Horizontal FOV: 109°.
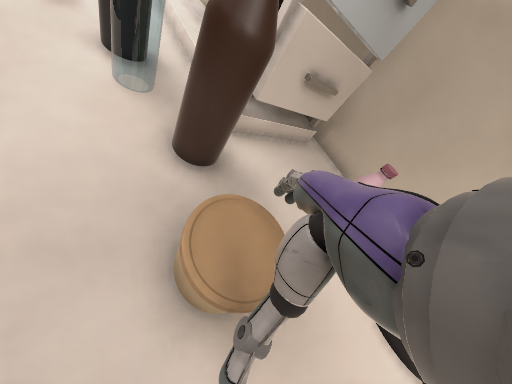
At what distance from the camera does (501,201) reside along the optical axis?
36 millimetres

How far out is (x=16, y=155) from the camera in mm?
168

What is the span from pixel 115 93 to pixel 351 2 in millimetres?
357

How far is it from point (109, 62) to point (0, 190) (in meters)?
0.27

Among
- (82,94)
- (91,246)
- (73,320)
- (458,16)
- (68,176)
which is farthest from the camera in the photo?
(458,16)

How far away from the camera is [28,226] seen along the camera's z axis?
14.5cm

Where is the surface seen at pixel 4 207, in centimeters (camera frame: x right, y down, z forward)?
(-19.8, 1.2, 14.4)

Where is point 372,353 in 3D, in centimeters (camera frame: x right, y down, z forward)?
(15.1, 21.0, 23.8)

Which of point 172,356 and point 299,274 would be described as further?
point 172,356

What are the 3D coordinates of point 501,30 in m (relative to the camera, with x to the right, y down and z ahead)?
(0.415, -0.273, 0.310)

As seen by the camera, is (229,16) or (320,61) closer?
(229,16)

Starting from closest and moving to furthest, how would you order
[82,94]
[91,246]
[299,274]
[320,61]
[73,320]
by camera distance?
[299,274], [73,320], [91,246], [82,94], [320,61]

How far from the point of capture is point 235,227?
17.0cm

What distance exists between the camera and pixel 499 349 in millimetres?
26

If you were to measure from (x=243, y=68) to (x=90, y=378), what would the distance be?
10.36 inches

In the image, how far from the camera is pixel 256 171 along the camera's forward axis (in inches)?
13.22

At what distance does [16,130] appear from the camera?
0.588 feet

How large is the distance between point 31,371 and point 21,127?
0.21 meters

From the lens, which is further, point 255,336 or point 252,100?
point 252,100

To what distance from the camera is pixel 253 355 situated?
0.10 metres

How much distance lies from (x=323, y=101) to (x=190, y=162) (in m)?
0.32

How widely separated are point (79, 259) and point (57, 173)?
91 mm

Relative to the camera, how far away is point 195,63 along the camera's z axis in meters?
0.18
